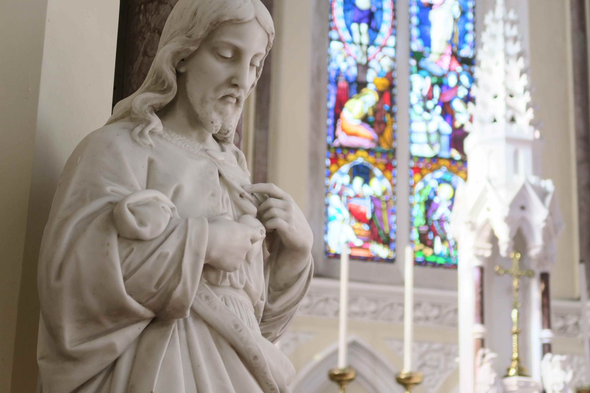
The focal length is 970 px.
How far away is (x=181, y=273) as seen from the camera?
1876 millimetres

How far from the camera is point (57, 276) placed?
1.86m

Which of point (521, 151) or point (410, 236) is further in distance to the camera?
point (410, 236)

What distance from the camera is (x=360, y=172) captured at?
870cm

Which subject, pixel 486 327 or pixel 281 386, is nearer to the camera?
pixel 281 386

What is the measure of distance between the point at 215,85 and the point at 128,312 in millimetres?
566

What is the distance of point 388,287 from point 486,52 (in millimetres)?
2095

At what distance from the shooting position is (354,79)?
900cm

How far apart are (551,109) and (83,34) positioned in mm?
6915

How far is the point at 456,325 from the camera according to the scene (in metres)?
8.05

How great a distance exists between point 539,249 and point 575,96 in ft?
10.5

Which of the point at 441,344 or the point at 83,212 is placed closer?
the point at 83,212

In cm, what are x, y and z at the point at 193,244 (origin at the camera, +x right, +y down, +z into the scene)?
(-20, 9, 190)

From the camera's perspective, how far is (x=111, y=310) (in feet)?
6.07

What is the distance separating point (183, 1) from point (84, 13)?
0.60 metres

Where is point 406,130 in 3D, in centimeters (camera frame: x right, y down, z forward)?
(102, -61, 887)

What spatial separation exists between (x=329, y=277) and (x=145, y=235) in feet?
20.9

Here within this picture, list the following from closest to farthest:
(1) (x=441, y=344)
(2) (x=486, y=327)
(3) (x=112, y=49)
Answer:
(3) (x=112, y=49)
(2) (x=486, y=327)
(1) (x=441, y=344)

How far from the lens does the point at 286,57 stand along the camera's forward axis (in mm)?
8508

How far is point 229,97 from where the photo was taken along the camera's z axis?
217 centimetres

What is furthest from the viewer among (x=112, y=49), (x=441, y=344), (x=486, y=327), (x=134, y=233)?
(x=441, y=344)

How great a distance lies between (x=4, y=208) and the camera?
236 cm

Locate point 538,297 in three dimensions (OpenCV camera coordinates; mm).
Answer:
(1517, 628, 6041)
